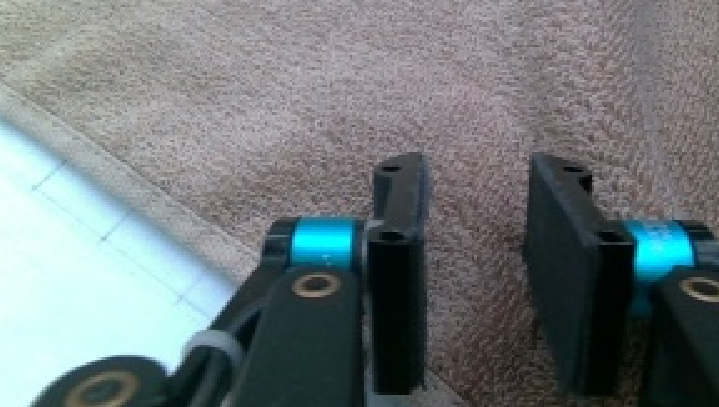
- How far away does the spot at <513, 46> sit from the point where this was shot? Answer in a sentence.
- Its depth is about 0.134 m.
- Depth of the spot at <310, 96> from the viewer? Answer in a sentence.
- I'd say 0.129 m.
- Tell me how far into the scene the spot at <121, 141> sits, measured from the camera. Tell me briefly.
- Around 0.137 m.
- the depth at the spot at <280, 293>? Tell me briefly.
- Maybe 0.072 m.
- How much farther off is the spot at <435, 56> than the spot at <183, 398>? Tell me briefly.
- Around 0.073 m, I think.
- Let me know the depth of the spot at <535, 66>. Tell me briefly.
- Depth: 0.127 m.
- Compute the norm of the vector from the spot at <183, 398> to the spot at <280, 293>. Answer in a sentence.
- That's roughly 0.016 m.
